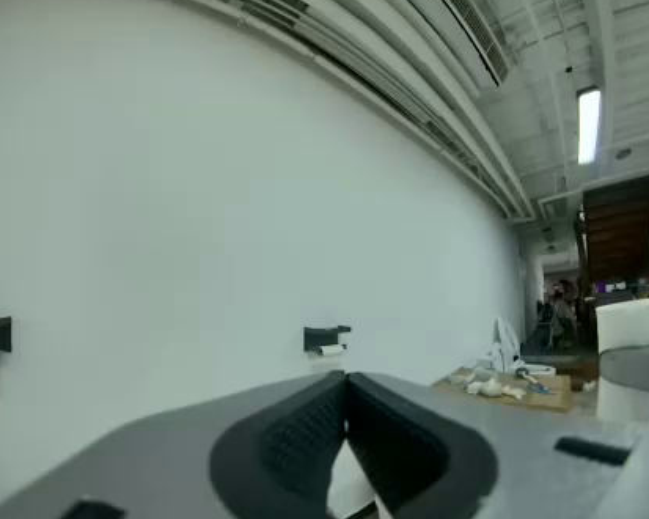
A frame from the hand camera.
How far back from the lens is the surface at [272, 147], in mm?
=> Close to 943 mm.
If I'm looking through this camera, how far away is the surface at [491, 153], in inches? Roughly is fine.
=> The camera is 78 in from the surface at [491, 153].
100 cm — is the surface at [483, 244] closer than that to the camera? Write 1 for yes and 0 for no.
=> 0
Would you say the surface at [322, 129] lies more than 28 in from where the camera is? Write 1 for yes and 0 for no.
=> 1
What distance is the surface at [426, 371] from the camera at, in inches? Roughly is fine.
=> Roughly 53 in.
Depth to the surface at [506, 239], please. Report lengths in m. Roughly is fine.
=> Estimated at 3.19 m.
